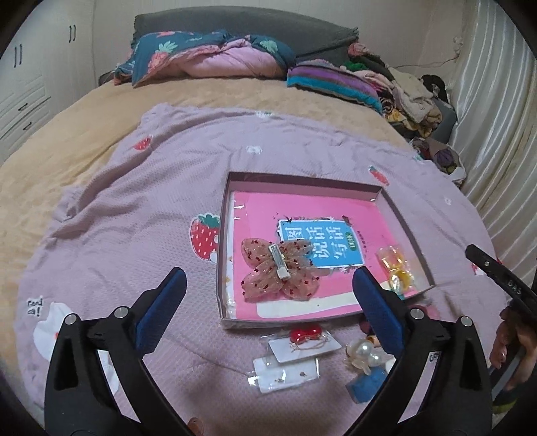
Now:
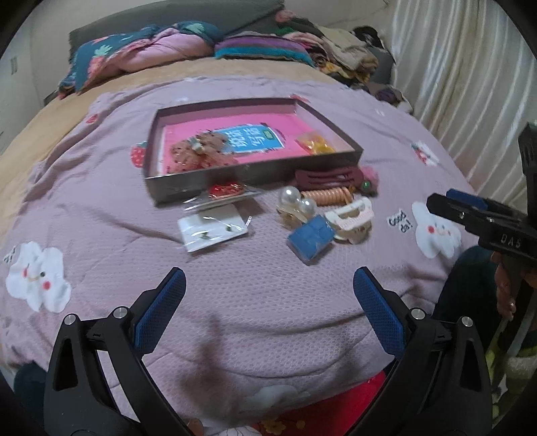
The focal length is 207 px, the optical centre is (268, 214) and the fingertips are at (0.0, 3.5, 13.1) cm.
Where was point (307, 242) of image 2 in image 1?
[364, 392]
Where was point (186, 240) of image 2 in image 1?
[260, 382]
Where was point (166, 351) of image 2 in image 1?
out of view
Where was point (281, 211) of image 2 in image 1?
[352, 361]
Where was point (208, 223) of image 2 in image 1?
[283, 367]
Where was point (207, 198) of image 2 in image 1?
[288, 343]
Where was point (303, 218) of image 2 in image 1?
[368, 370]
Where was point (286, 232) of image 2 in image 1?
[349, 375]
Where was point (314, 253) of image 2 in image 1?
[365, 399]
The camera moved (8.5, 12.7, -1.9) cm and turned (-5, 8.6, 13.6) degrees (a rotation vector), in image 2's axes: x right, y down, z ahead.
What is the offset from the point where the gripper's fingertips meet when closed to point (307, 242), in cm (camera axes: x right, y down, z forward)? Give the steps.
Match in image 1: (364, 392)
Lens distortion: too large to triangulate
Estimated depth ≈ 19.3 cm
Right of the camera = (x - centre x) * depth / focal length = (307 - 268) * 19.3 / 207 = 3.6 cm
Down from the camera = (y - centre y) * depth / focal length = (242 - 214) * 19.3 / 207 = 2.6 cm
Offset = (right, down, depth) - fingertips = (3.6, 2.6, 19.3) - (0.0, 3.5, 13.1) = (3.6, -0.9, 6.2) cm
Between the fingers? no
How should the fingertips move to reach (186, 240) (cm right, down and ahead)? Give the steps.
Match in image 1: (260, 382)
Lens distortion: too large to triangulate
Estimated depth ≈ 18.8 cm
Right of the camera ≈ -8.0 cm
Down from the camera ≈ 2.6 cm
Offset = (right, down, depth) - fingertips = (-8.0, 2.6, 18.8) - (0.0, 3.5, 13.1) = (-8.0, -0.9, 5.7) cm
Between the fingers? no
